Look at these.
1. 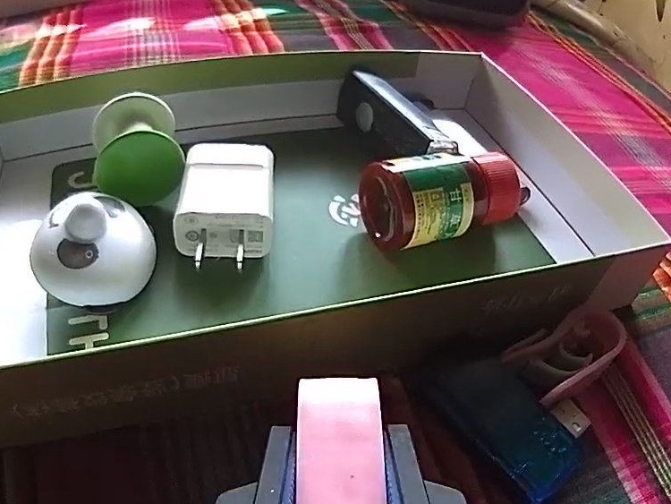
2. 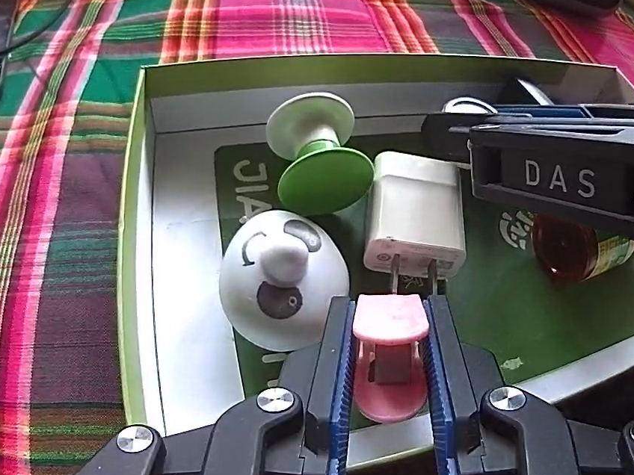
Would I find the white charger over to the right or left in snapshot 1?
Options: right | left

left

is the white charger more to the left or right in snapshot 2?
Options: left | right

right

